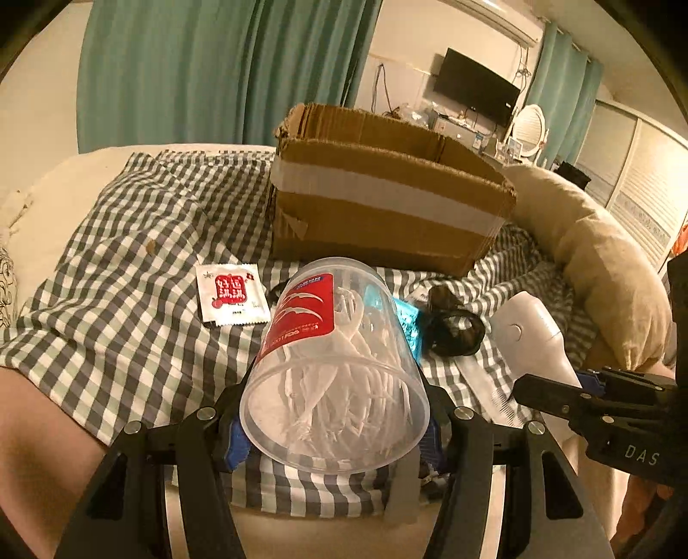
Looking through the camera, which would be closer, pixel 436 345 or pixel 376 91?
pixel 436 345

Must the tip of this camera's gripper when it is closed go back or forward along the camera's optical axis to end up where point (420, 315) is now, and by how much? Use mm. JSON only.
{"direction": "forward", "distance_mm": 115}

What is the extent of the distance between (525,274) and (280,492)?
17.76 inches

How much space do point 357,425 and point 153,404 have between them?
139mm

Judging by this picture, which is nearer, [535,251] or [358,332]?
[358,332]

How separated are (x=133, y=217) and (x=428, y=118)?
2.027 m

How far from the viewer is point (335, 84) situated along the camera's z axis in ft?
5.106

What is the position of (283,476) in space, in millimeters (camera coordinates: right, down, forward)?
(-37, 123, 149)

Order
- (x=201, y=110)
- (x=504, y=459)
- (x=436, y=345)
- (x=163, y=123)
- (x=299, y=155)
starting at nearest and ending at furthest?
(x=504, y=459), (x=299, y=155), (x=436, y=345), (x=163, y=123), (x=201, y=110)

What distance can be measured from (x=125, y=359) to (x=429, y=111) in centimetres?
227.8

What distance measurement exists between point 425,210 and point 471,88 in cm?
228.4

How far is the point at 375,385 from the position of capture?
79mm

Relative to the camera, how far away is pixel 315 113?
357mm

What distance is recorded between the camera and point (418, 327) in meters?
0.238

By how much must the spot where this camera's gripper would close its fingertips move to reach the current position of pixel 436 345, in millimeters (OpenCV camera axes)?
(98, 15, 119)

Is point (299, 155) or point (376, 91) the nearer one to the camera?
point (299, 155)

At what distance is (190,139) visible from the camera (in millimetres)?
1074

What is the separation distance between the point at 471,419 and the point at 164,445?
0.324ft

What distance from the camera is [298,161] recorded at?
0.206m

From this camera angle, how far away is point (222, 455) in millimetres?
63

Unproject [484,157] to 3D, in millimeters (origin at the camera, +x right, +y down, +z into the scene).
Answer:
(1223, -1147, 1747)

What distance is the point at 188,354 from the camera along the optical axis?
7.01 inches

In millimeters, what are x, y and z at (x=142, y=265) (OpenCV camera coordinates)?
(-177, -28, 195)

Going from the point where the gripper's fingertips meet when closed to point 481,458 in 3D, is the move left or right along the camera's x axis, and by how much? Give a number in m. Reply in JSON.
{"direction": "right", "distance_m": 0.040}

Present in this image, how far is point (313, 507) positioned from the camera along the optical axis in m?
0.138

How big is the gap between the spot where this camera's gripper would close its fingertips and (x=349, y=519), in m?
0.125

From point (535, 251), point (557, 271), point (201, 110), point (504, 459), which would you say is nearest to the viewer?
point (504, 459)
